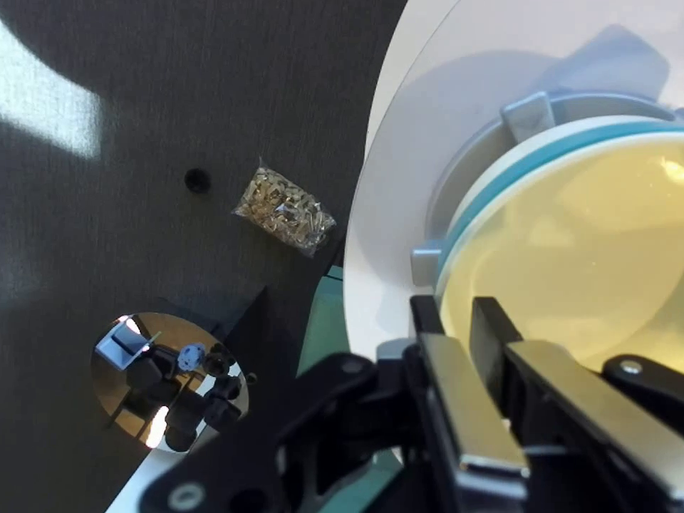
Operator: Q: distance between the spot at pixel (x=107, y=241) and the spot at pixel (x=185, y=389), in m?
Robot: 0.607 m
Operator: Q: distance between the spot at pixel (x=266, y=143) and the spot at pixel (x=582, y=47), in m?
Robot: 1.340 m
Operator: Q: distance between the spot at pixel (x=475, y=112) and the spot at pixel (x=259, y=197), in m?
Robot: 1.347 m
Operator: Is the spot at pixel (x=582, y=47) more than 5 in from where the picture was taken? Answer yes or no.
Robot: yes
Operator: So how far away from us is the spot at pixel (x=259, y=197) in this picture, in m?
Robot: 1.529 m
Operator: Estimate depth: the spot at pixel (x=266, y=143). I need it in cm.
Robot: 148.6 cm
